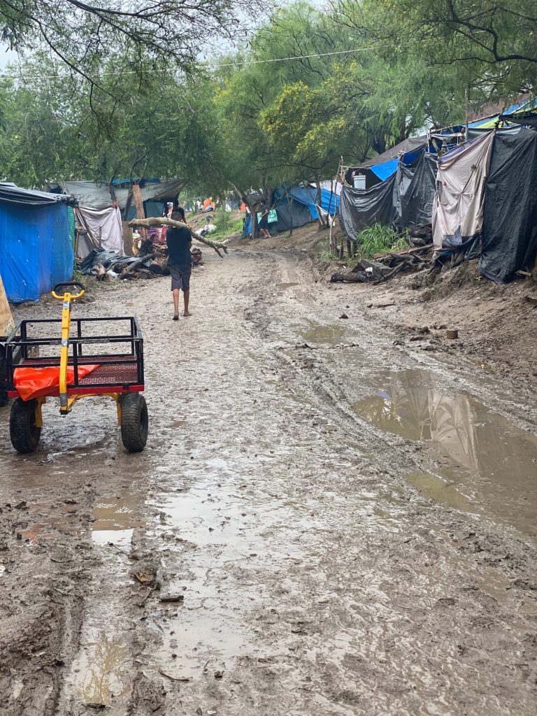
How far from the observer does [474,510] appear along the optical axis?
452 cm

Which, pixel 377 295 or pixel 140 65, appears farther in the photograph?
pixel 377 295

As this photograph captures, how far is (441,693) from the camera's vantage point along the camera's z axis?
2.73m

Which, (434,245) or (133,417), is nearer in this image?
(133,417)

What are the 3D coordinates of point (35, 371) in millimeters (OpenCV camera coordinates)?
(-1896, 111, 5801)

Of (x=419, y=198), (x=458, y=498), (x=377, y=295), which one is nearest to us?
(x=458, y=498)

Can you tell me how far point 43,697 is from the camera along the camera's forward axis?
8.95ft

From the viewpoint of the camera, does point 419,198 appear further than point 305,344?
Yes

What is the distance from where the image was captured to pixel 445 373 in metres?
8.35

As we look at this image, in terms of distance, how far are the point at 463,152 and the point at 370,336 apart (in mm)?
5423

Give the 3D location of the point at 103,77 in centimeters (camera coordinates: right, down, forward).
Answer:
(-217, -369, 938)

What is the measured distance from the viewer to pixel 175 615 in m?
3.34

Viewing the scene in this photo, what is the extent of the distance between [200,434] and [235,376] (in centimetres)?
230

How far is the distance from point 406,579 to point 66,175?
32217 mm

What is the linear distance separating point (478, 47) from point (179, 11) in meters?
4.39

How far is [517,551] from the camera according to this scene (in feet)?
12.9

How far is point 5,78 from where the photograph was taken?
96.8ft

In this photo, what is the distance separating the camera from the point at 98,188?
32.9 meters

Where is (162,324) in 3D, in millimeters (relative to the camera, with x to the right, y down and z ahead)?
(-1910, -599, 12867)

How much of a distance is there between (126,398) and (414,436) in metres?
2.45

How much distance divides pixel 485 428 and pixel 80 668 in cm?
435

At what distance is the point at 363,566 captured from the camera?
379 centimetres

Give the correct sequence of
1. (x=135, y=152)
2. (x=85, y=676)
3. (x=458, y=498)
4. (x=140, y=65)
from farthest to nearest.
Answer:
(x=135, y=152)
(x=140, y=65)
(x=458, y=498)
(x=85, y=676)
